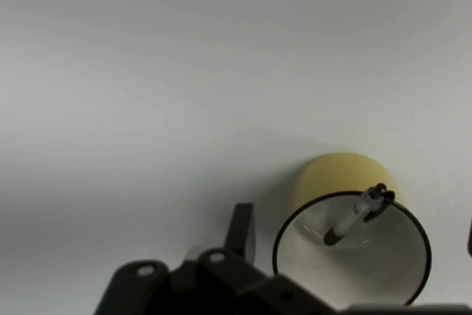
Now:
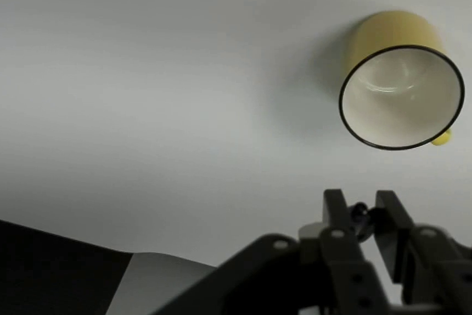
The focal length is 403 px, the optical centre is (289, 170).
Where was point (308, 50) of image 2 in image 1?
[250, 189]
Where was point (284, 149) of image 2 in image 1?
hidden
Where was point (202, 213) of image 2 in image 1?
out of view
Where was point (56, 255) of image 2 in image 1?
out of view
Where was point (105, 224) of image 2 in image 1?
out of view
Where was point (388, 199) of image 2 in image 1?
on the gripper
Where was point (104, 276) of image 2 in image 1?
out of view
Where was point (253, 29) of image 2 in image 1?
[186, 163]
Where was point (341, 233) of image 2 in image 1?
on the gripper
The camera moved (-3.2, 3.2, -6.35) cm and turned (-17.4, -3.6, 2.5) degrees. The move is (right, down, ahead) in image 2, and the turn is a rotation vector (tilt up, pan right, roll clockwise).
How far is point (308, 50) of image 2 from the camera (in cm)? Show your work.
Match in image 1: (250, 189)
Lens distortion: small
With the camera's turn undone = (250, 189) rotated by (17.4, 3.6, -2.5) degrees = (273, 66)
Shift in x = 273 - 308 = -35 px
Pixels from centre = 273 - 289 = -16 px
Depth = (focal length * move right - pixels from centre * move ahead) / shift = (403 * (-3.2) - (-16) * (-6.35)) / (-35) = (-1289.6 - 101.6) / (-35) = -1391.2 / (-35) = 39.7 cm
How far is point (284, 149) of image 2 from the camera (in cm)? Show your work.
Match in image 1: hidden, so can't triangulate
Depth ~ 47.8 cm
